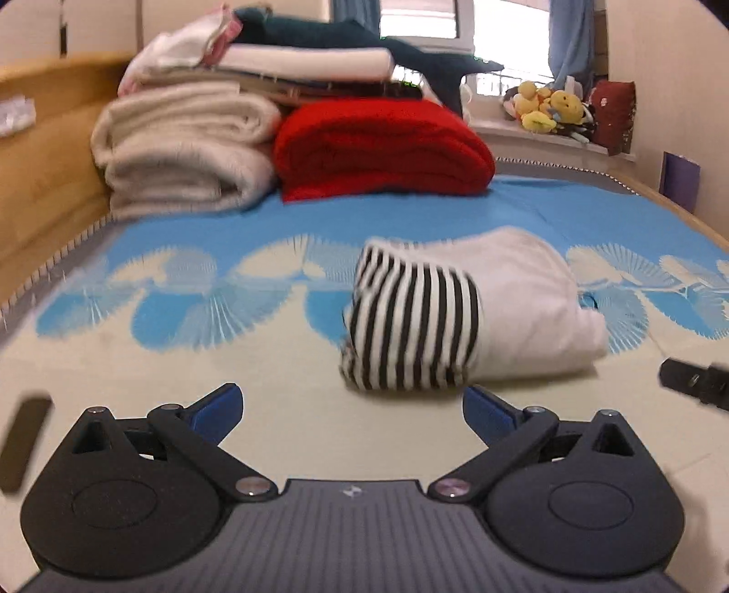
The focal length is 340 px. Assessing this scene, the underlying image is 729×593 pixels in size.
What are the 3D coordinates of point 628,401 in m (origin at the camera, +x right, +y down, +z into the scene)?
(0.315, 0.114, 0.284)

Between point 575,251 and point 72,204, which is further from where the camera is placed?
point 72,204

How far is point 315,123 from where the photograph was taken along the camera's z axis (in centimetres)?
73.9

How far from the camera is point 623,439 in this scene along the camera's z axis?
0.216ft

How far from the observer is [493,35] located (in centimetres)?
154.6

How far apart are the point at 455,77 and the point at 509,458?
42.66 inches

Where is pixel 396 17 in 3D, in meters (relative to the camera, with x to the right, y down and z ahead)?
(0.258, -1.771, 1.542)

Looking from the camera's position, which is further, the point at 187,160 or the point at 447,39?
the point at 447,39

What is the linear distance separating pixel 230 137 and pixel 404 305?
750 millimetres

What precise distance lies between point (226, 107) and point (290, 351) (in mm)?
732

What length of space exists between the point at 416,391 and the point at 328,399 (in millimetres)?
89

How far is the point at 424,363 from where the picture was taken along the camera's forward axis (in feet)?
1.01

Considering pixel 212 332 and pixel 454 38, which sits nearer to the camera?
pixel 212 332

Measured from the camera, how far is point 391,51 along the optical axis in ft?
2.65

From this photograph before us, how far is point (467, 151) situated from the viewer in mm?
772

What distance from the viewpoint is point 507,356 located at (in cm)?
30.9

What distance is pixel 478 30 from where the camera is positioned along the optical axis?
1.54 metres

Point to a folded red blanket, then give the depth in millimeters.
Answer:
[383,150], 776 millimeters

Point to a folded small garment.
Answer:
(460, 319)
